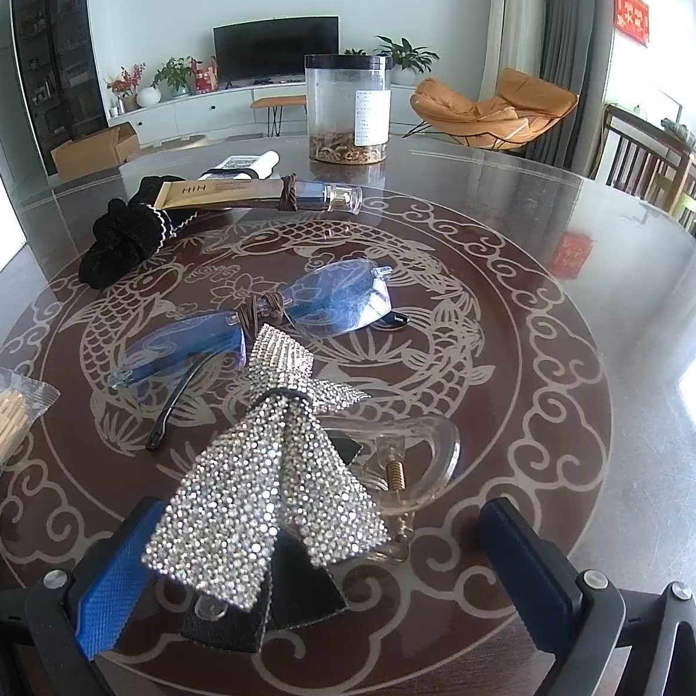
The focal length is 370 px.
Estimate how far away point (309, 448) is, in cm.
8.2
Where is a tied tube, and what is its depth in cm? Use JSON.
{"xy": [251, 194], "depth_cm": 20.5}
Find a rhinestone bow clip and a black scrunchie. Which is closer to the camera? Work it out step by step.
Rhinestone bow clip: at (269, 487), depth ≈ 7.5 cm
Black scrunchie: at (121, 244), depth ≈ 19.3 cm
Comparison: 7.5 < 19.3
Answer: rhinestone bow clip
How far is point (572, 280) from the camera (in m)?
0.199
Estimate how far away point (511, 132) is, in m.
1.205
